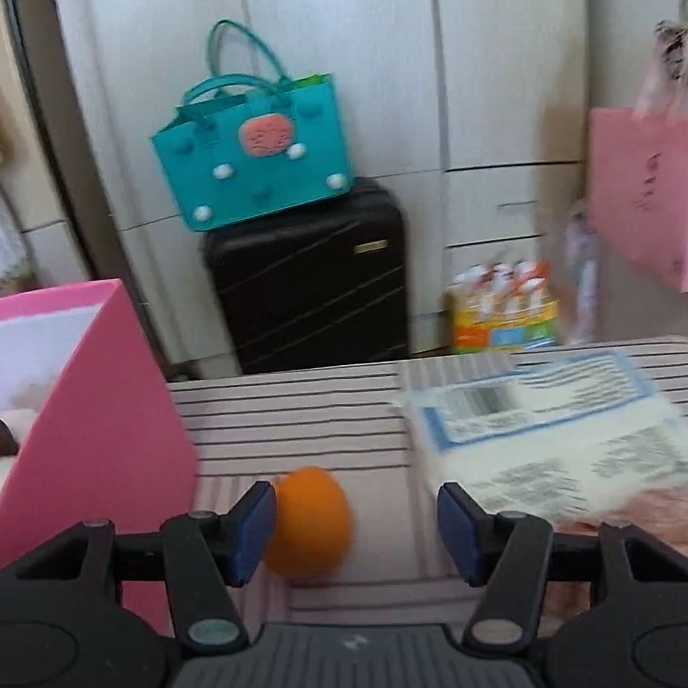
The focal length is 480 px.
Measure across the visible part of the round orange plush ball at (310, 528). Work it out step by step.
True size ≈ 4.5 cm
Opposite edges: (304, 577), (319, 468)
Size in pixels = √((319 - 304)² + (577 - 468)²) = 110 px
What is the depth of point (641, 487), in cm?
17.8
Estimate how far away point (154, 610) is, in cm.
16.7
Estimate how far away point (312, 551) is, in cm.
17.6
